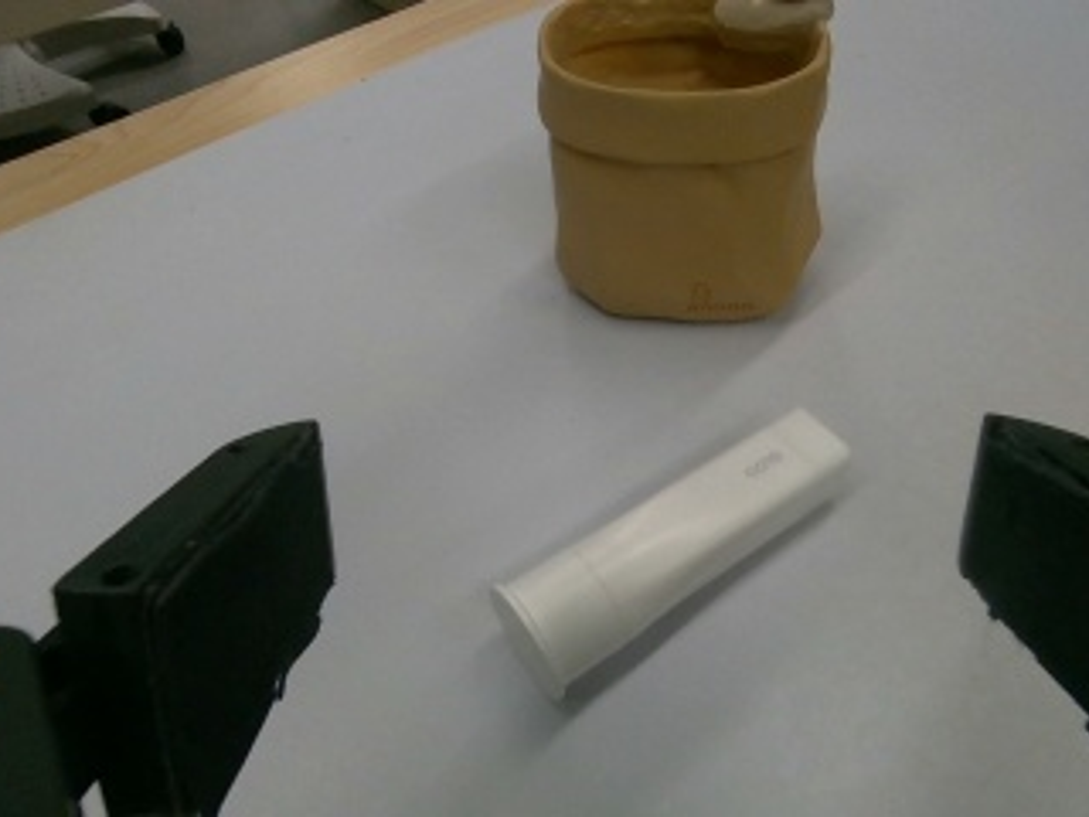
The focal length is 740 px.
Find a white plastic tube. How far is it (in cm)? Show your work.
Pixel: (668, 542)
Edge pixels: (647, 502), (708, 584)
Size in the image = √((708 − 647)² + (584 − 502)²) = 102 px
True size ≈ 2.3 cm
Distance = focal length × true size / size in the image = 740 × 2.3 / 102 = 16.7 cm
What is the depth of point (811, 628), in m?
0.17
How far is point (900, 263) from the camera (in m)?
0.25
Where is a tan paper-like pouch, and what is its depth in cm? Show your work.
Pixel: (685, 161)
Edge pixels: (553, 161), (815, 161)
Size in the image = 815 − 553 = 262 px
True size ≈ 7.0 cm
Distance = focal length × true size / size in the image = 740 × 7.0 / 262 = 19.8 cm
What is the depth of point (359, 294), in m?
0.25
